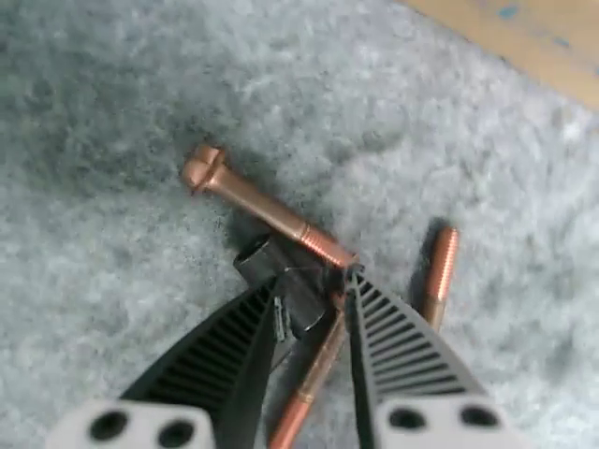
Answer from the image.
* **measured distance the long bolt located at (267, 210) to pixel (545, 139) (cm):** 12.1
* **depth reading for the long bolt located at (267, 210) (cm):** 14.4
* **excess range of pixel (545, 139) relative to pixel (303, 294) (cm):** 3.1
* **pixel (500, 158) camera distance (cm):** 17.2
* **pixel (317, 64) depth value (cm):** 15.2
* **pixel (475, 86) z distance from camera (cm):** 16.6
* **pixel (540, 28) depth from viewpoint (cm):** 13.8
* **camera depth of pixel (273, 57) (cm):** 14.8
